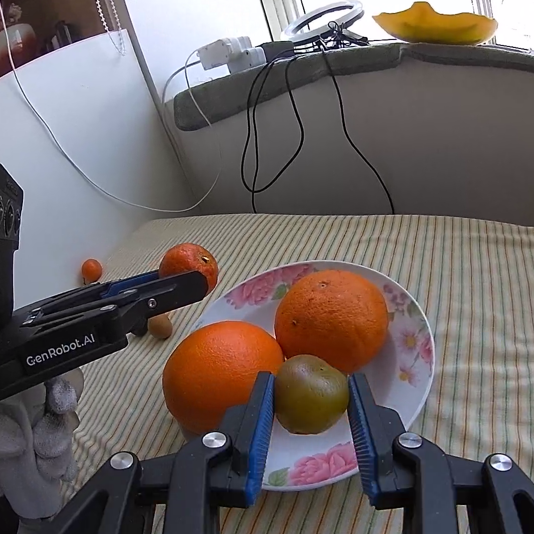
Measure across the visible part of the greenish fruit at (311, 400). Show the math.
Actual span ≈ 3.1 cm
Endpoints: (311, 355), (311, 433)
Span in pixels = 433 - 355 = 78 px
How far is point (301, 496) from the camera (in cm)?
15.7
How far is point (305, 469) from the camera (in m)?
0.15
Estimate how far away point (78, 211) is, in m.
0.39
